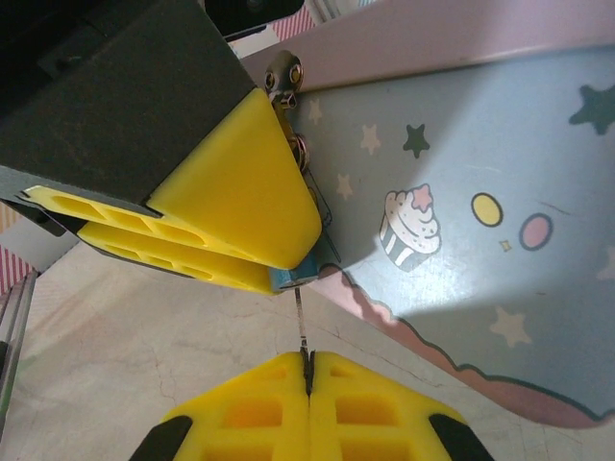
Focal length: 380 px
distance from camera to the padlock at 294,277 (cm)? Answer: ~9.7 centimetres.
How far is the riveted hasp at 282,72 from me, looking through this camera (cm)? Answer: ~10.4 centimetres.
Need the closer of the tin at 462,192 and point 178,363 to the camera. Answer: The tin at 462,192.
